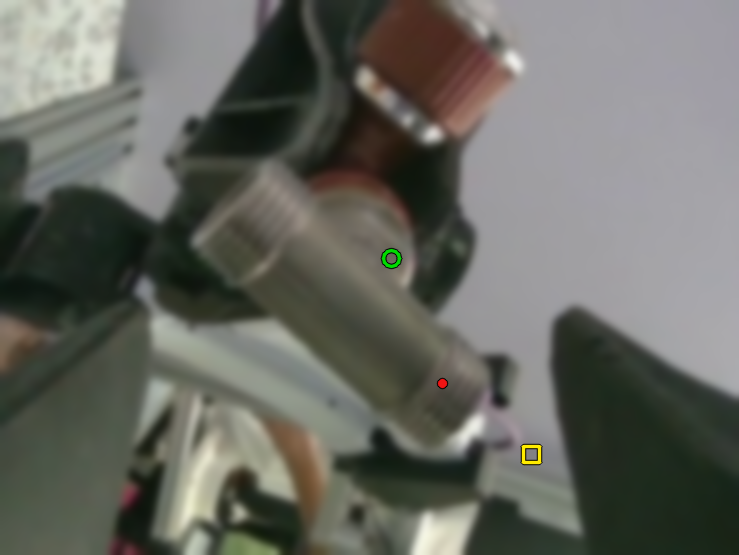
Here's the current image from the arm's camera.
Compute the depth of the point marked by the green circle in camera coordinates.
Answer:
It's roughly 6.9 inches from the lens.
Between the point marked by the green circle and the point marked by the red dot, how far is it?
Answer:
Best guess: 1.8 inches.
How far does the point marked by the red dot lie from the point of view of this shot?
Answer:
Somewhere near 5.3 inches.
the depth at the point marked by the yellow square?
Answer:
Estimated at 35.5 inches.
